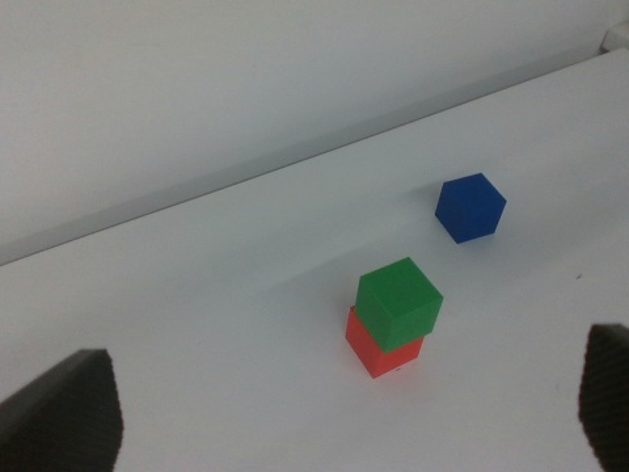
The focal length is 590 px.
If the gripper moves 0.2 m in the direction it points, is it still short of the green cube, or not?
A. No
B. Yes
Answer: B. Yes
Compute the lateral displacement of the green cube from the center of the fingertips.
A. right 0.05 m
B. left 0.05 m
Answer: A. right 0.05 m
